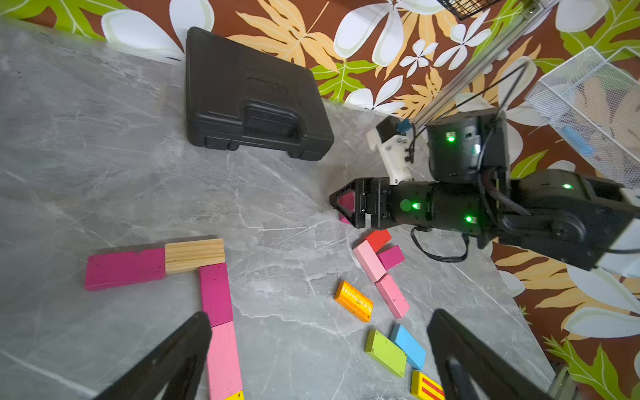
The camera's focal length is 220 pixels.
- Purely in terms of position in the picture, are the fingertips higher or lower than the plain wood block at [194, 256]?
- Lower
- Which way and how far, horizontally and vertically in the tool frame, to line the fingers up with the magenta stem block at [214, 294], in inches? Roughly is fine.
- Left 4 in, down 4 in
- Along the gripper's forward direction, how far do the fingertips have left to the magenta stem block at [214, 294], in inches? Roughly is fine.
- Roughly 4 in
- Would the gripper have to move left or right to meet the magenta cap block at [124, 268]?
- Left
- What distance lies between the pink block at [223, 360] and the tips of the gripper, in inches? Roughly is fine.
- Roughly 7 in
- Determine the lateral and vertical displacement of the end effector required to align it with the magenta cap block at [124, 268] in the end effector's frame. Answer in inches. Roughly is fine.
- Left 7 in, down 3 in
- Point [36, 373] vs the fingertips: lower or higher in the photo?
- Lower
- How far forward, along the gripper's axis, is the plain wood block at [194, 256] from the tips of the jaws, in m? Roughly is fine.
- Roughly 0.14 m
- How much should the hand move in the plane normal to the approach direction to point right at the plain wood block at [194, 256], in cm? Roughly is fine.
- Left 14 cm, down 8 cm
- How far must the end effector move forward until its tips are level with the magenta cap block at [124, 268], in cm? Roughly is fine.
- Roughly 10 cm
